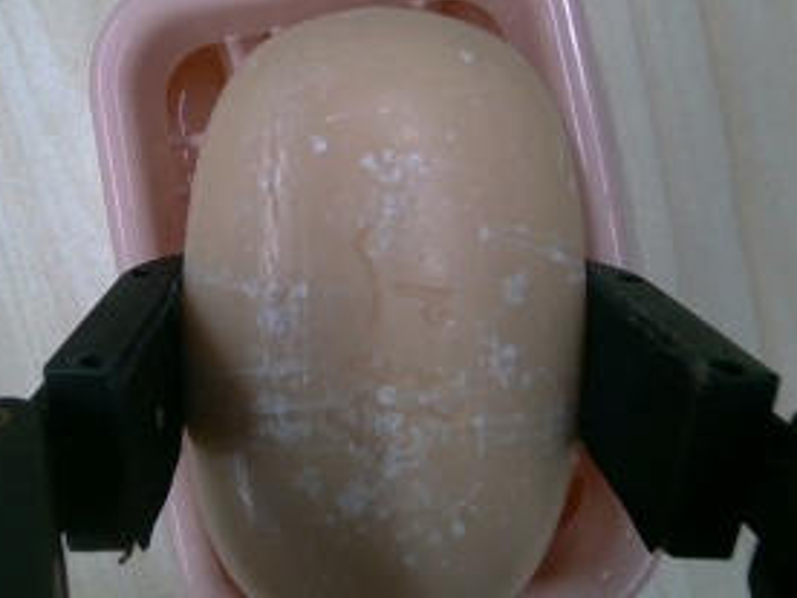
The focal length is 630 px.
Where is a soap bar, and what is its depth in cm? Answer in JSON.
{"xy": [382, 296], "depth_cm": 6.9}
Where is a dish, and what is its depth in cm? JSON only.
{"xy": [122, 65], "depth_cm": 10.7}
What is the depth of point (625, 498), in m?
0.075
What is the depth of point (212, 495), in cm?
8.0
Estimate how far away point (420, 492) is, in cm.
7.0
